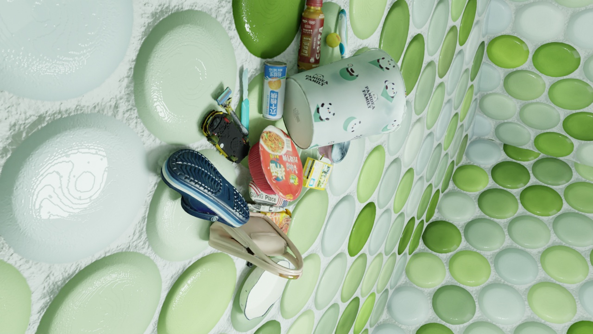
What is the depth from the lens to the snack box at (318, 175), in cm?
131.1
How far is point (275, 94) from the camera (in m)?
0.998
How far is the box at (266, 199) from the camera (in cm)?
111.5
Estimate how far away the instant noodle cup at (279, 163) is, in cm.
106.4
